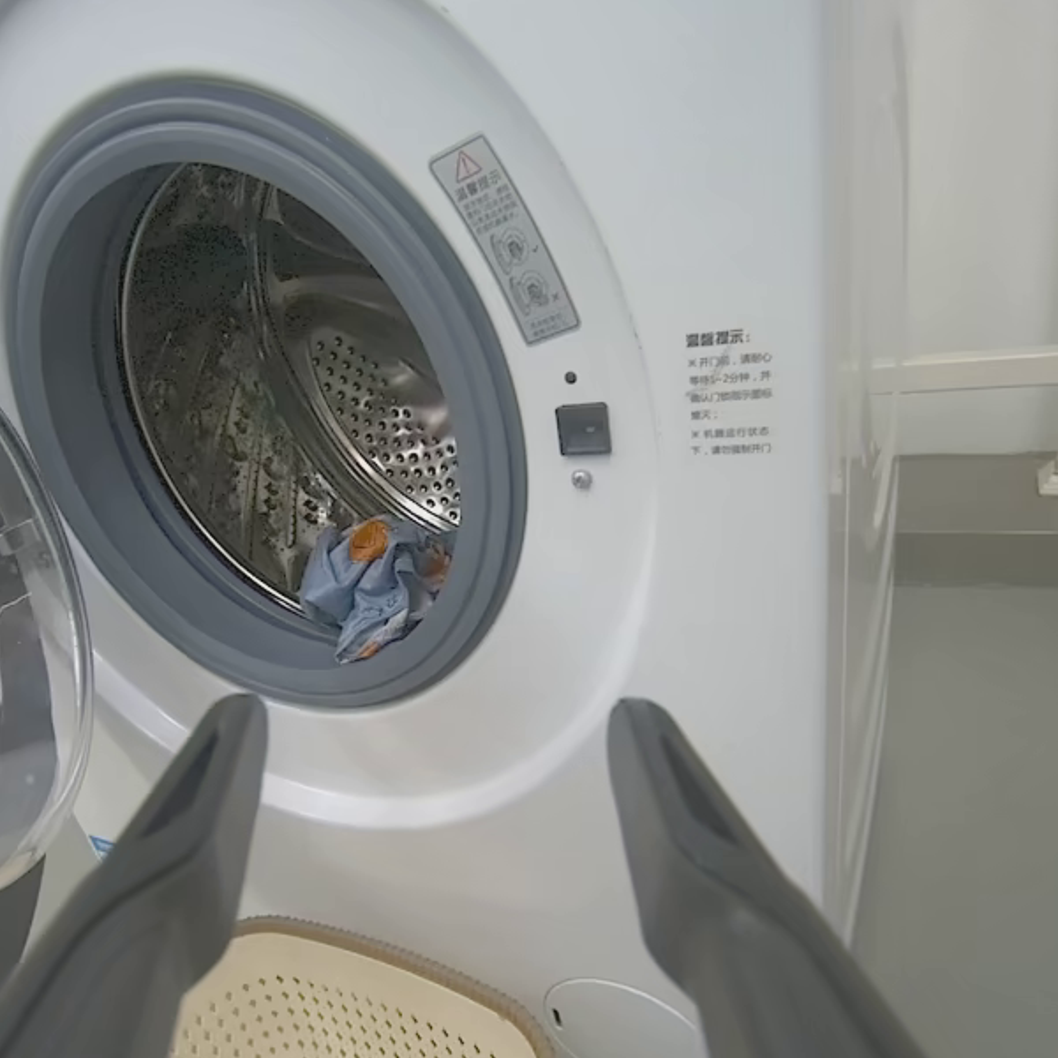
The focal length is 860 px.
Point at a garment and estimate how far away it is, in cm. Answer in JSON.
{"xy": [378, 566], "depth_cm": 56.6}
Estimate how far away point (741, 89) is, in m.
0.268
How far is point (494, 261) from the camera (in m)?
0.352
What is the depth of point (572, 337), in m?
0.353
